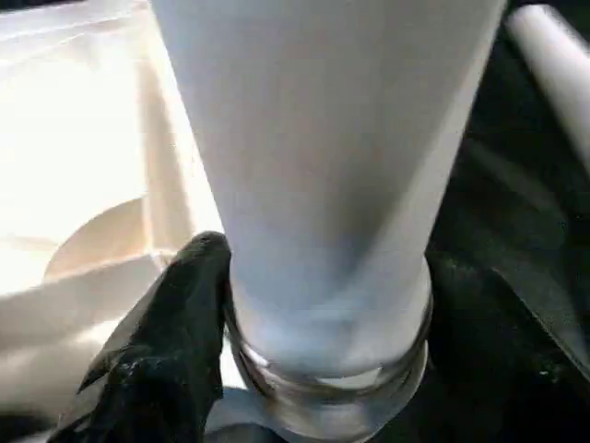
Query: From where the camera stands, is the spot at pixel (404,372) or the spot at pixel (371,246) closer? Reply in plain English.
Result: The spot at pixel (371,246) is in front.
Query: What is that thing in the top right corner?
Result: A white rod-like piece
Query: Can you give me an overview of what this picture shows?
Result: A large whitish, cylinder-like object fills the middle of the view, with dark gripper parts on both sides of its lower end. Bright, pale panel-like shapes are on the left, and another white rod-like piece lies against a dark background at the upper right. The image is rather blurry.
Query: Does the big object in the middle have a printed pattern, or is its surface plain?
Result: Its surface looks plain and smooth, with only soft shading on it.
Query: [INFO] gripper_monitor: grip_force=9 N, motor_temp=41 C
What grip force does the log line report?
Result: 9 N
